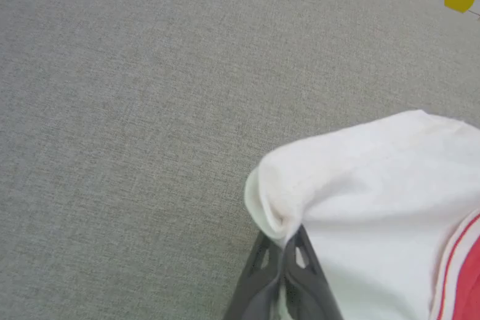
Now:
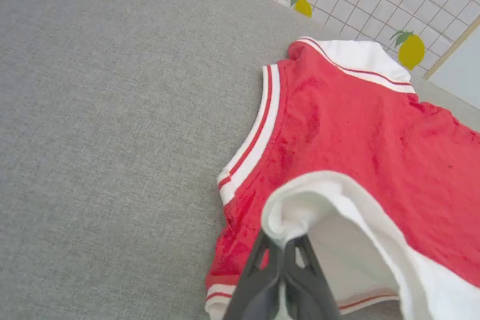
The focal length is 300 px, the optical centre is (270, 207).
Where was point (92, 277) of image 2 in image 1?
[78, 294]
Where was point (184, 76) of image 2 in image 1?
[180, 45]
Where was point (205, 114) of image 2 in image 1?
[206, 87]
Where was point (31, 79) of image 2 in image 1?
[9, 69]
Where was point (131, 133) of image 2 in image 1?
[119, 119]
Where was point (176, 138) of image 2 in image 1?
[172, 120]
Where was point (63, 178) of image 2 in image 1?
[43, 179]
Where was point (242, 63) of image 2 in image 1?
[251, 22]
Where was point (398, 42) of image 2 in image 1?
out of view
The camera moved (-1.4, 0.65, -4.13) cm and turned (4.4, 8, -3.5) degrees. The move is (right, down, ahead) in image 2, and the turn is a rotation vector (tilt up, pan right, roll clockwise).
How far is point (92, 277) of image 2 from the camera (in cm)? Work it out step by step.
Match in image 1: (78, 294)
Lens distortion: small
With the camera's turn undone = (78, 294) rotated by (-4.4, -8, 3.5) degrees = (0, 316)
Disparity in x = 0 - 92 = -92 px
Pixels from centre = 0 - 270 = -270 px
Depth = (focal length * move right - pixels from centre * move ahead) / disparity = (300 * (-1.4) - (-270) * (-4.13)) / (-92) = (-420 - 1115.1) / (-92) = -1535.1 / (-92) = 16.7 cm
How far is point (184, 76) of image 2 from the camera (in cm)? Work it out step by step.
Match in image 1: (180, 45)
Lens distortion: small
With the camera's turn undone = (180, 45) rotated by (-4.4, -8, 3.5) degrees = (146, 60)
Disparity in x = 146 - 184 = -38 px
Pixels from centre = 146 - 270 = -124 px
Depth = (focal length * move right - pixels from centre * move ahead) / disparity = (300 * (-1.4) - (-124) * (-4.13)) / (-38) = (-420 - 512.12) / (-38) = -932.12 / (-38) = 24.5 cm
